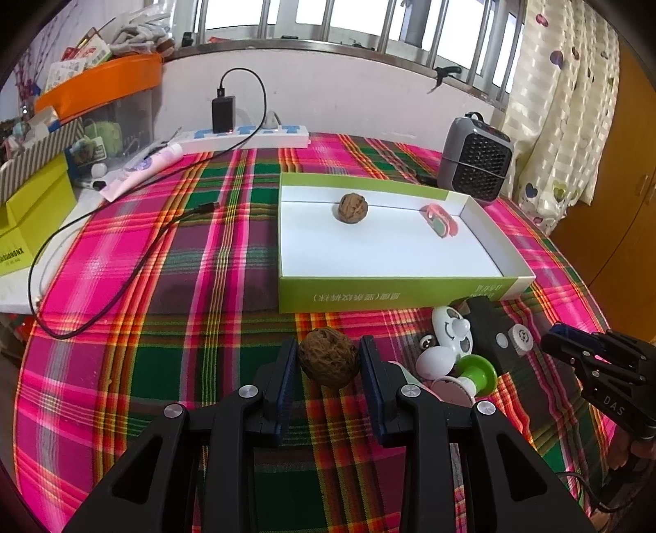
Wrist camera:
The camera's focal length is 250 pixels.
First claim: the walnut at (329, 358) is closer to the camera than the grey fan heater at (477, 154). Second claim: the grey fan heater at (477, 154) is closer to the camera than the walnut at (329, 358). Which should be accepted, the first claim or the second claim?
the first claim
Which of the walnut at (329, 358) or the grey fan heater at (477, 154) survives longer if the picture is cropped upward from its bottom?
the grey fan heater
